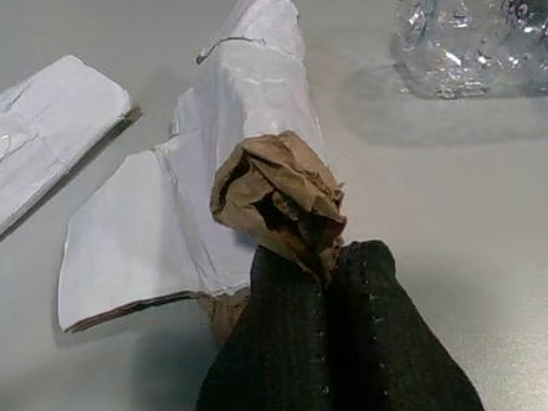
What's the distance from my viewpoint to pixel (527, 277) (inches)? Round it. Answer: About 5 in.
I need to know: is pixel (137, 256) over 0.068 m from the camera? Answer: Yes.
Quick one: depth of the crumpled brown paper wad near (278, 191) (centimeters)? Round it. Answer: About 8 cm.
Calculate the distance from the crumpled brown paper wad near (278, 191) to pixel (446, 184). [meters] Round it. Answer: About 0.08 m.
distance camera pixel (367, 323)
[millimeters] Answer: About 69 mm.
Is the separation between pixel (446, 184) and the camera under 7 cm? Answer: No.
